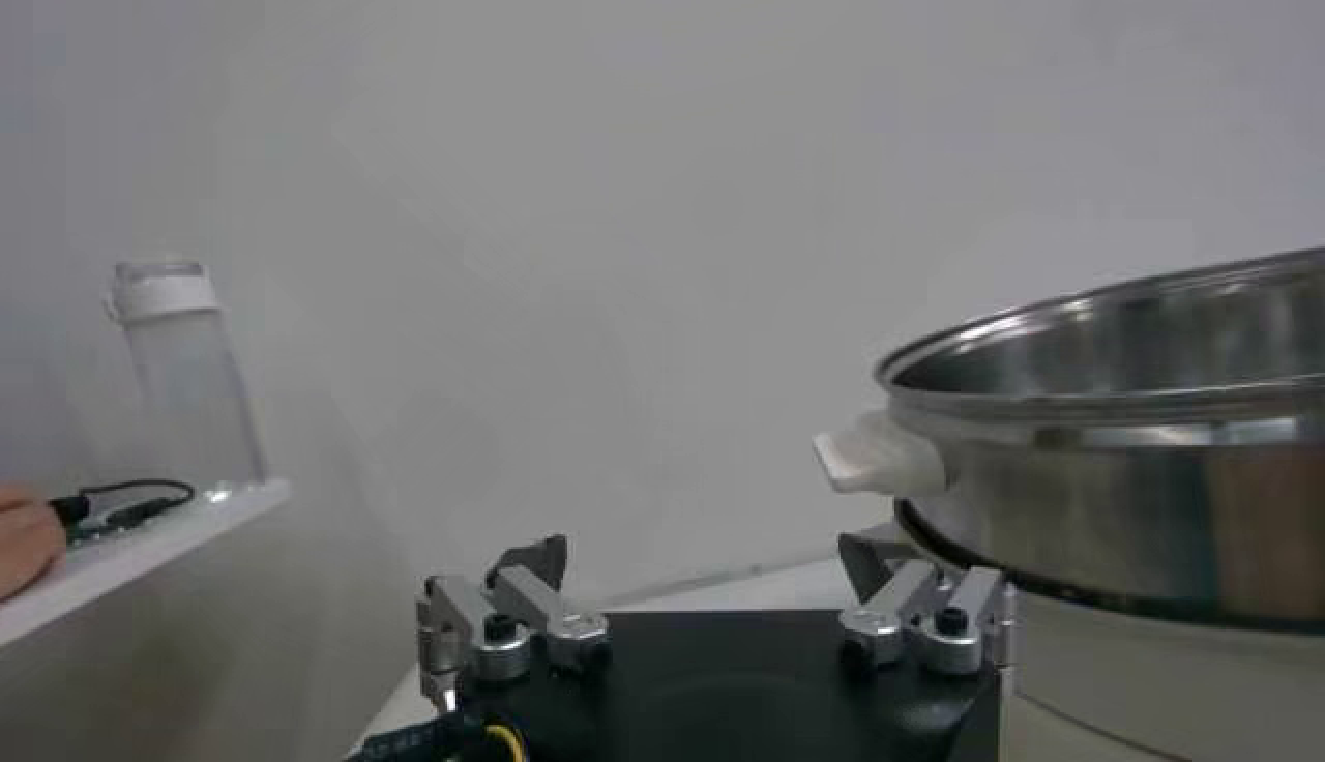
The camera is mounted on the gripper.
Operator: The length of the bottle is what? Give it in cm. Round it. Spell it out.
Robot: twenty centimetres
